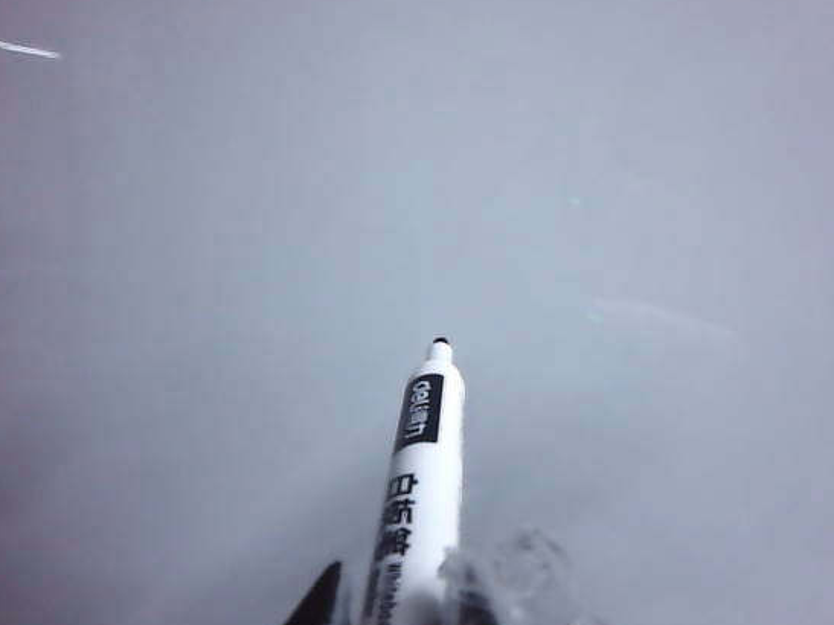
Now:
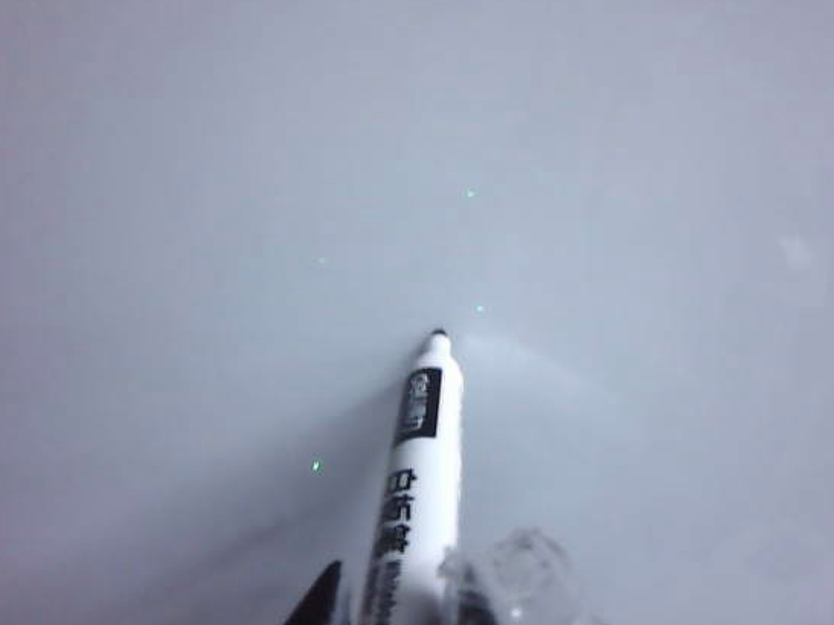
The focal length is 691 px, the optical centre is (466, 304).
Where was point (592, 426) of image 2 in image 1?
[641, 513]
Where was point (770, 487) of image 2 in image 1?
[790, 562]
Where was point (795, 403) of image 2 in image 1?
[802, 494]
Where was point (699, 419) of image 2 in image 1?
[726, 508]
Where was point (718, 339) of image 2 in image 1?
[734, 443]
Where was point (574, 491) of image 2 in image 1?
[633, 565]
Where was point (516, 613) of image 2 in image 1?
moved
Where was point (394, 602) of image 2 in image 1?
on the gripper
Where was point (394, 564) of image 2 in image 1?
on the gripper
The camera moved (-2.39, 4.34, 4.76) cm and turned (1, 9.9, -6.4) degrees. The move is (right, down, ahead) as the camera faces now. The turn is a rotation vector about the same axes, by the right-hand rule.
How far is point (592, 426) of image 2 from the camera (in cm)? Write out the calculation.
In image 1: (641, 513)
Lens distortion: small
Without the rotation = (641, 513) rotated by (-1, -9.9, 6.4) degrees = (495, 532)
Parallax in y = 532 − 426 = 106 px
Pixels from centre = 532 − 304 = 228 px
Depth = (focal length × move down − pixels from centre × move ahead) ÷ parallax = (691 × 4.34 − 228 × 4.76) ÷ 106 = (2998.94 − 1085.28) ÷ 106 = 1913.66 ÷ 106 = 18.1 cm
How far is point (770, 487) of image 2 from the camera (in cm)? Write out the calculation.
In image 1: (790, 562)
Lens distortion: small
Without the rotation = (790, 562) rotated by (-1, -9.9, 6.4) degrees = (627, 587)
Parallax in x = 627 − 770 = -143 px
Pixels from centre = 627 − 466 = 161 px
Depth = (focal length × move right − pixels from centre × move ahead) ÷ parallax = (691 × (-2.39) − 161 × 4.76) ÷ (-143) = (-1651.49 − 766.36) ÷ (-143) = -2417.85 ÷ (-143) = 16.9 cm
